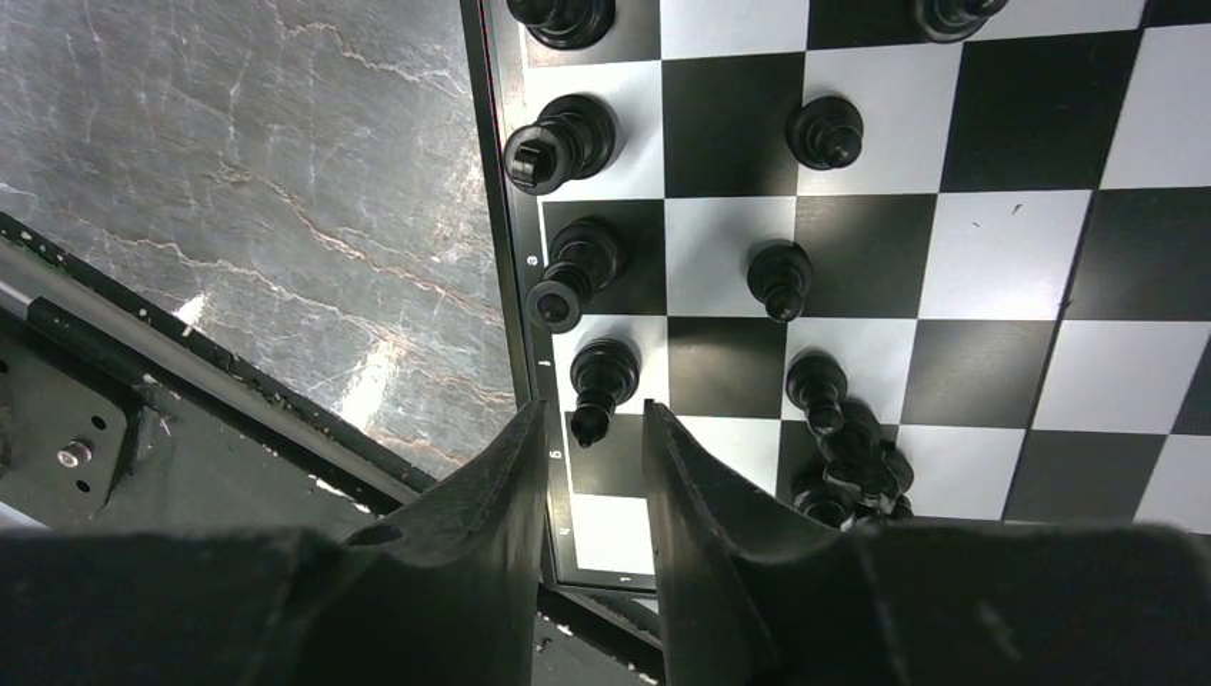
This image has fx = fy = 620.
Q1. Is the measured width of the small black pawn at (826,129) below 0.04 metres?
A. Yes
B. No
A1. A

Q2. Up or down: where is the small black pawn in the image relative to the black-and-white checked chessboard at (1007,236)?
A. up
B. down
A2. A

